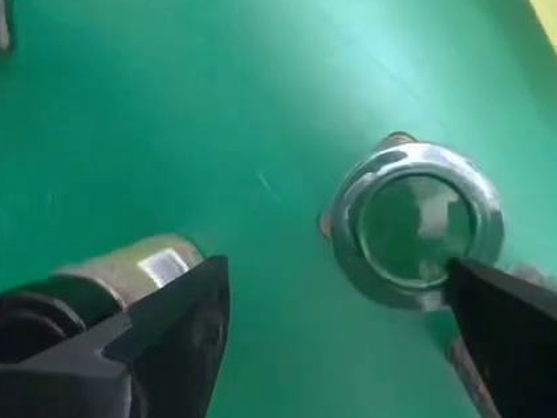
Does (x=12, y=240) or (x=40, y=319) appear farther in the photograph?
(x=12, y=240)

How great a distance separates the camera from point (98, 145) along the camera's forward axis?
232 millimetres

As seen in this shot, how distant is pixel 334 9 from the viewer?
0.21m

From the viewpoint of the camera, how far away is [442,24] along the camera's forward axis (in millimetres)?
201

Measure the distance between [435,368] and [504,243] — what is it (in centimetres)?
7.2

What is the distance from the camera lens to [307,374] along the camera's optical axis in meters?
0.23

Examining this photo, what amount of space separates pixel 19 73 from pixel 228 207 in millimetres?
132

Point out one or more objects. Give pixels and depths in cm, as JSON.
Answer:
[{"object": "green-topped jar", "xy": [417, 223], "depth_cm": 10.7}]

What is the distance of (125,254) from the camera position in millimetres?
189

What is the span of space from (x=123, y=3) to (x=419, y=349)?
0.23 metres

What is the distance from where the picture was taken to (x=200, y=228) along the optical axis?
228 millimetres

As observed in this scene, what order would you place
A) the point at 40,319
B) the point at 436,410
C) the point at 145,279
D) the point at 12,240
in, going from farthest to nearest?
the point at 12,240 > the point at 436,410 > the point at 145,279 > the point at 40,319

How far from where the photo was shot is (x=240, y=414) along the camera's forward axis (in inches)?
9.18

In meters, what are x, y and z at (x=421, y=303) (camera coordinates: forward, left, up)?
(0.110, -0.037, -0.024)

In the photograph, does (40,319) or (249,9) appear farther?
(249,9)

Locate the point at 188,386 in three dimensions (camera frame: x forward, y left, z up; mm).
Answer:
(82, 16, -33)

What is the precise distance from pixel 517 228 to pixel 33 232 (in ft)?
0.82

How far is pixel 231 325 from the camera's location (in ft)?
0.75
